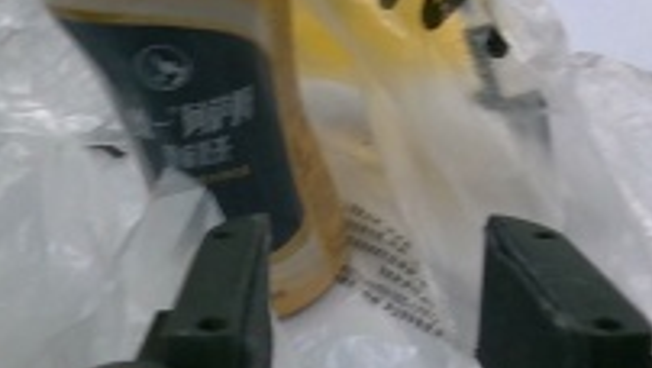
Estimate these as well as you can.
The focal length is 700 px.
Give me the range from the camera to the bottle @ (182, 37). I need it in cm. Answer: 15 cm.
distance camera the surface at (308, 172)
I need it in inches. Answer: 8 in.
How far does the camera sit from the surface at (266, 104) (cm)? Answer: 17 cm.
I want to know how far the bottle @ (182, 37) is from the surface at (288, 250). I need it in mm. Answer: 74 mm.
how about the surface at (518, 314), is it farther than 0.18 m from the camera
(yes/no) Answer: No.
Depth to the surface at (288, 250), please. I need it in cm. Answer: 20 cm.
